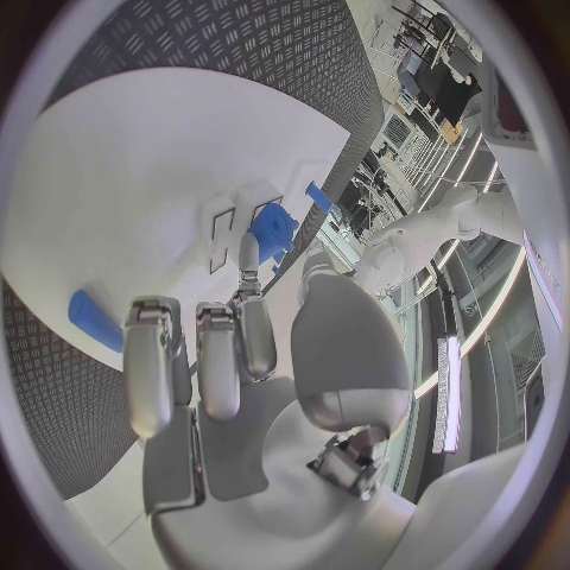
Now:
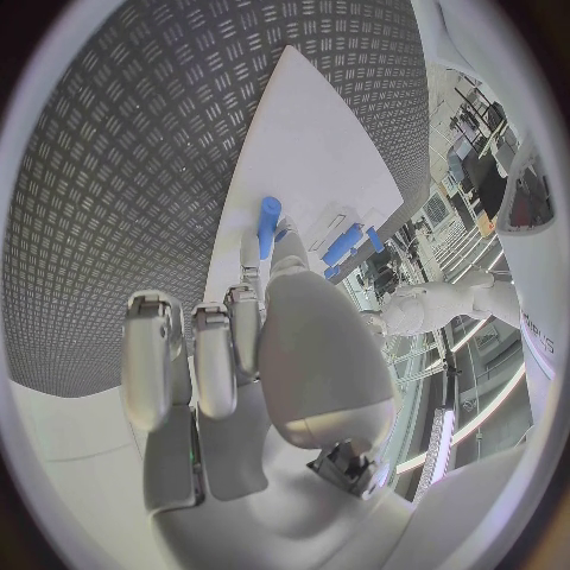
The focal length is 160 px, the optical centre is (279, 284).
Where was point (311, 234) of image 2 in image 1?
[204, 254]
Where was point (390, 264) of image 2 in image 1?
[361, 201]
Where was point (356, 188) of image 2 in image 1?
[238, 157]
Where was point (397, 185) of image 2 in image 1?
[327, 117]
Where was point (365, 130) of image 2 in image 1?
[171, 70]
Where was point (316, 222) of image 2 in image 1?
[199, 239]
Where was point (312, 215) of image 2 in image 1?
[183, 239]
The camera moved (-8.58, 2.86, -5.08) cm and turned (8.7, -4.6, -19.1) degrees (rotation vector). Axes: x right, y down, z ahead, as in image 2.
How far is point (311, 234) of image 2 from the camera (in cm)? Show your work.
In image 1: (204, 254)
Lens distortion: too large to triangulate
Depth ≈ 18.6 cm
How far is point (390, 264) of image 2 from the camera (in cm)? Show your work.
In image 1: (361, 201)
Lens distortion: too large to triangulate
Depth ≈ 148.3 cm
